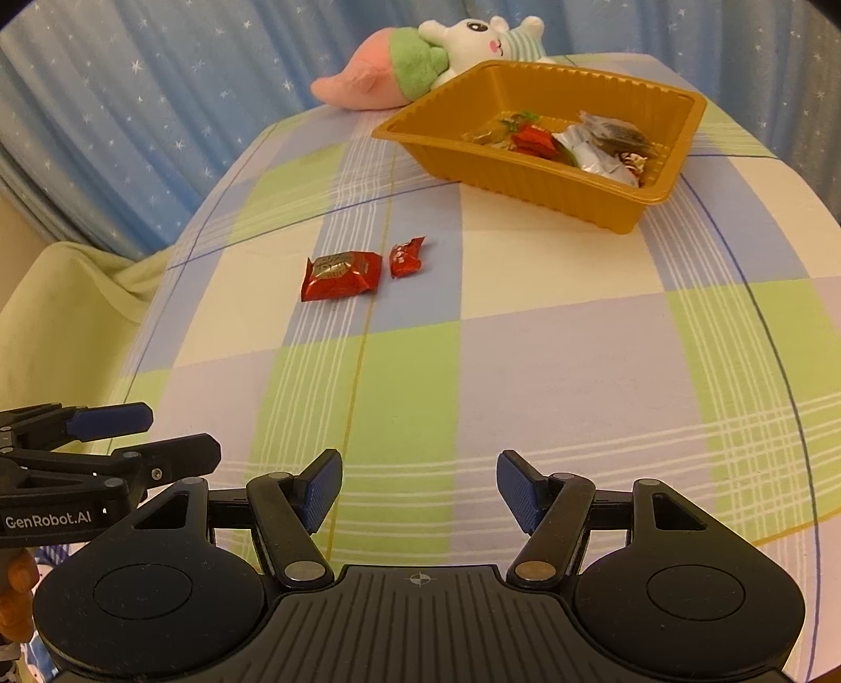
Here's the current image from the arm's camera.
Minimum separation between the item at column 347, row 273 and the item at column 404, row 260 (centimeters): 1.0
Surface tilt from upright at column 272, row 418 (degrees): 90
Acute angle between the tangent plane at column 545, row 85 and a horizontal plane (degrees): 77
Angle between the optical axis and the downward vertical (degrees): 38
